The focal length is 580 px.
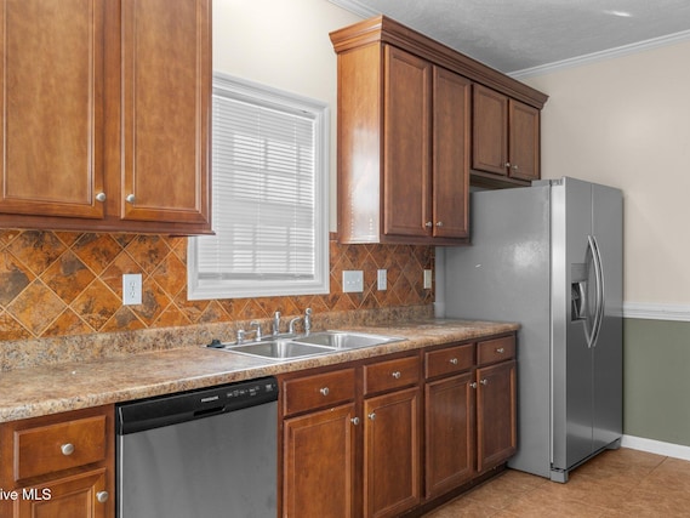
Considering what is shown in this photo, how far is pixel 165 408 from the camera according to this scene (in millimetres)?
1791

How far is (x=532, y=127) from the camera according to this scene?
14.4 ft

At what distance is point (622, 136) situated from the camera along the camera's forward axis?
13.6ft

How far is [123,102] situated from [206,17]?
20.5 inches

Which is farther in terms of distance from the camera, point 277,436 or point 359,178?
point 359,178

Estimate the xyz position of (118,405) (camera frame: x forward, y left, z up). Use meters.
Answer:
(1.71, 0.67, -0.43)

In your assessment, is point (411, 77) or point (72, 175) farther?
point (411, 77)

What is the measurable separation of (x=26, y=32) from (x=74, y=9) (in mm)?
187

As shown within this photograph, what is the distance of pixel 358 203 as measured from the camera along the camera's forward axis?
321 centimetres

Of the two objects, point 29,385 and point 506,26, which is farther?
point 506,26

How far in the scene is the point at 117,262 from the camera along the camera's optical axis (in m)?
2.33

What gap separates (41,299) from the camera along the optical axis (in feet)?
6.91

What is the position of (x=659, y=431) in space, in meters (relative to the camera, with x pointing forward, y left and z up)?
(3.98, -2.11, -1.16)

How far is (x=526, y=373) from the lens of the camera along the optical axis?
359 cm

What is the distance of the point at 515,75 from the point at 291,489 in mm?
3693

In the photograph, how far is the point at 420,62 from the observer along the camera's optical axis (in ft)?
10.9

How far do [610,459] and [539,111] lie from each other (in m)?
2.52

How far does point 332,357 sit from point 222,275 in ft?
2.49

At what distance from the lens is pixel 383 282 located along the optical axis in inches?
143

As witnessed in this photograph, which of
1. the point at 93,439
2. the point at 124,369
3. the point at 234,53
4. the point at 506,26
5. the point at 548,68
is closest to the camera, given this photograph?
the point at 93,439

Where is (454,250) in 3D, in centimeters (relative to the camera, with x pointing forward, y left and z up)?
(392, -73, 6)

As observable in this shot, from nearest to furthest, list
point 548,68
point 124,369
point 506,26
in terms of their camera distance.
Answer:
point 124,369 < point 506,26 < point 548,68

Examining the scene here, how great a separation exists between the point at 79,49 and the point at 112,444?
1.25 m
